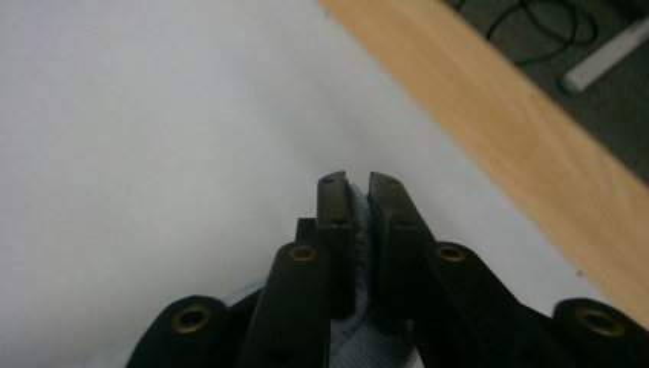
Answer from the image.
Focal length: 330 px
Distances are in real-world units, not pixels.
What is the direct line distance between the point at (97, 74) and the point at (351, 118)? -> 13.5 cm
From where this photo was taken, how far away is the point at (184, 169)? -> 16.0 cm
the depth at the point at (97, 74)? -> 17.2 cm
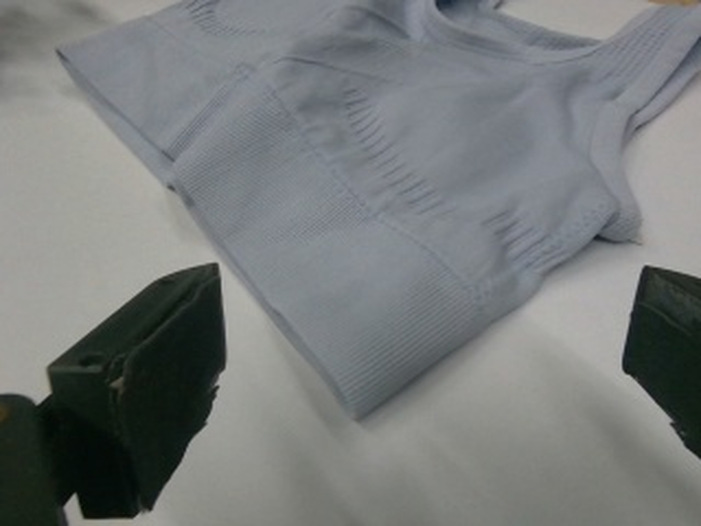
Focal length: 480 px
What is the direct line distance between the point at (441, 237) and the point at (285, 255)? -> 6.0 cm
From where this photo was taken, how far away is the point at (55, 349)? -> 17.0 cm
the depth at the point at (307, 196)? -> 19.8 cm
